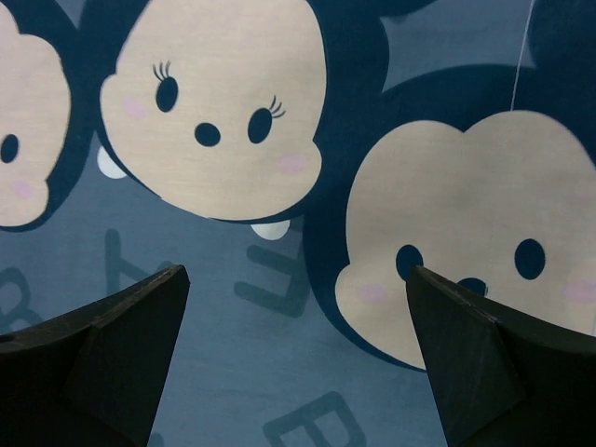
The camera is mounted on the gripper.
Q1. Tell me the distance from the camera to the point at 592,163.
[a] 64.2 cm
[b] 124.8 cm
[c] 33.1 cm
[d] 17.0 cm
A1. [d]

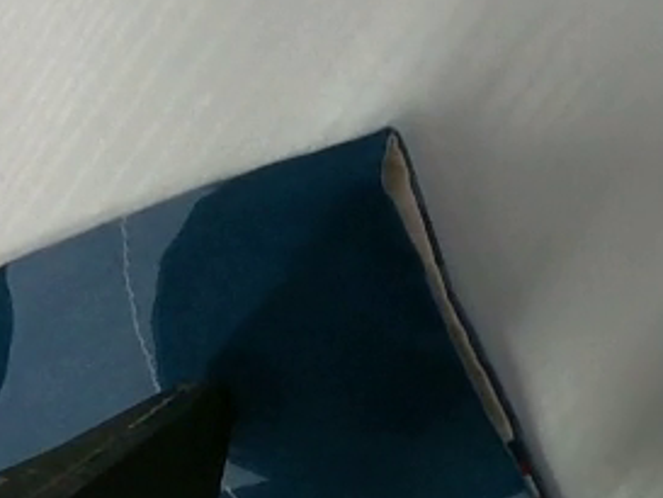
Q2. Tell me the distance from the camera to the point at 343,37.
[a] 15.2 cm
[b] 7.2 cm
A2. [a]

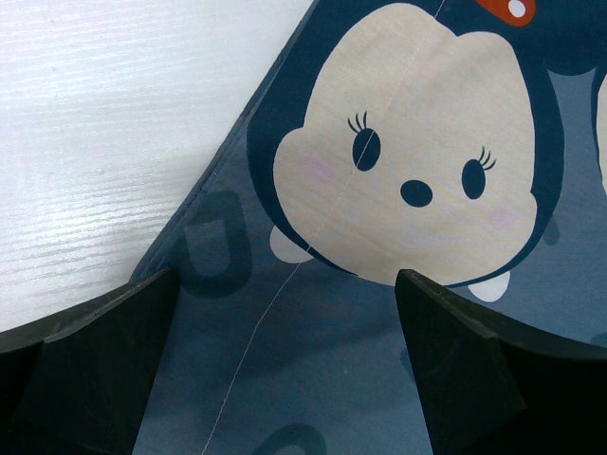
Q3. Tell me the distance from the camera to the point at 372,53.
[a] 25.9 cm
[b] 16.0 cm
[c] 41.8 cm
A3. [b]

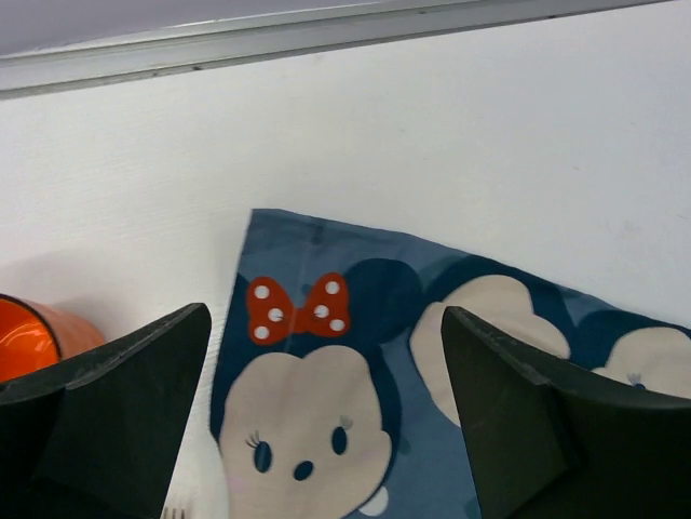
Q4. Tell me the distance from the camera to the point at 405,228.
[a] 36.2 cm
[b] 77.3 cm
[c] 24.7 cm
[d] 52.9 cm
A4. [a]

